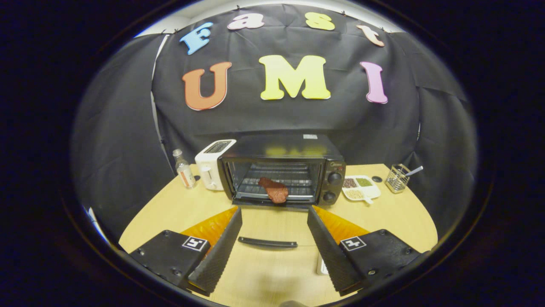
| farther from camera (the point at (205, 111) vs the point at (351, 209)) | the point at (205, 111) |
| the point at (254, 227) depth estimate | 33 cm |
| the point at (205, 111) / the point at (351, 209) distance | 83 cm |
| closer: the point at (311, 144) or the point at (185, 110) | the point at (311, 144) |
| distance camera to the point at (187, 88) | 57 cm |
